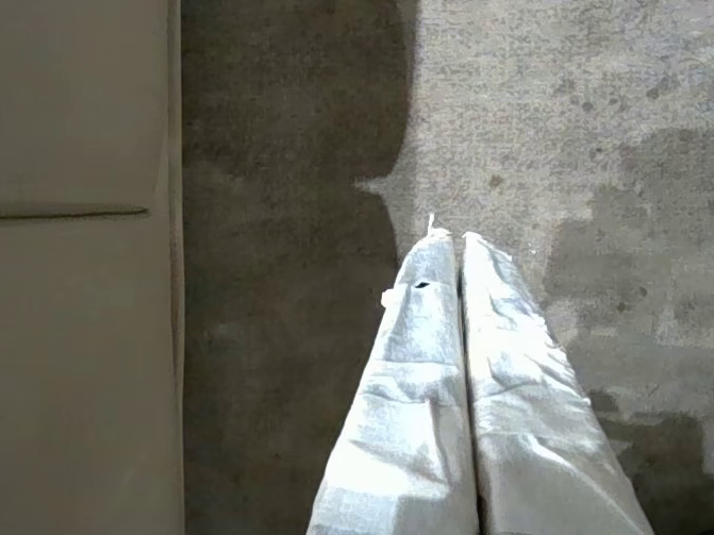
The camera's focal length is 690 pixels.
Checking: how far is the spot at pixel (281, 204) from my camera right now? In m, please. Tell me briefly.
The z-distance from the camera to the spot at pixel (281, 204) is 0.538m.
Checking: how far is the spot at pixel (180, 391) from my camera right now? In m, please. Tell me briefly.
The z-distance from the camera to the spot at pixel (180, 391) is 0.393m.
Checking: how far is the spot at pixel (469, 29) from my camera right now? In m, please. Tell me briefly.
The z-distance from the camera to the spot at pixel (469, 29) is 0.514m.
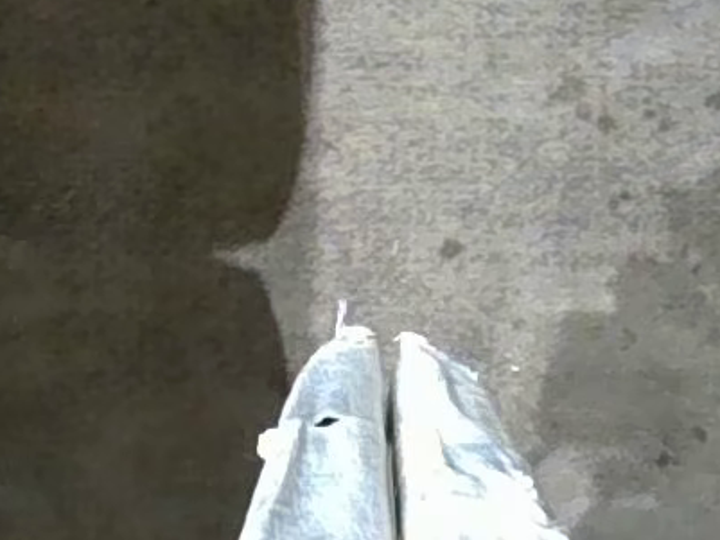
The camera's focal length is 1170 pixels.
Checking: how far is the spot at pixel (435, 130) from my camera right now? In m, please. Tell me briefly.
The z-distance from the camera to the spot at pixel (435, 130) is 0.536m.
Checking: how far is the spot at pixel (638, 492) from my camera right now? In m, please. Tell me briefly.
The z-distance from the camera to the spot at pixel (638, 492) is 0.535m.
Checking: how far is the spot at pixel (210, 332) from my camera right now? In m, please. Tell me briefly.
The z-distance from the camera to the spot at pixel (210, 332) is 0.530m.
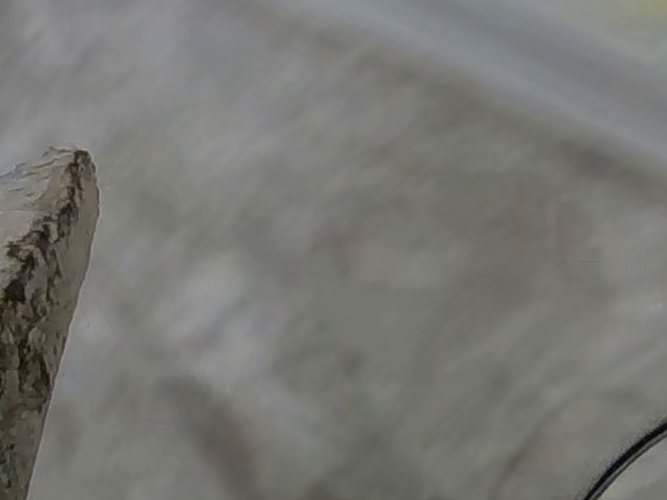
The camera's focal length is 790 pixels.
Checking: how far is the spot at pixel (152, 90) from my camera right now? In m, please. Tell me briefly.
The z-distance from the camera to the spot at pixel (152, 90) is 0.348m.
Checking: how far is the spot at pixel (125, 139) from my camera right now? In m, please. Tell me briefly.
The z-distance from the camera to the spot at pixel (125, 139) is 0.362m.
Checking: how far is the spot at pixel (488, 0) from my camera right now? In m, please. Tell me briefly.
The z-distance from the camera to the spot at pixel (488, 0) is 0.307m.
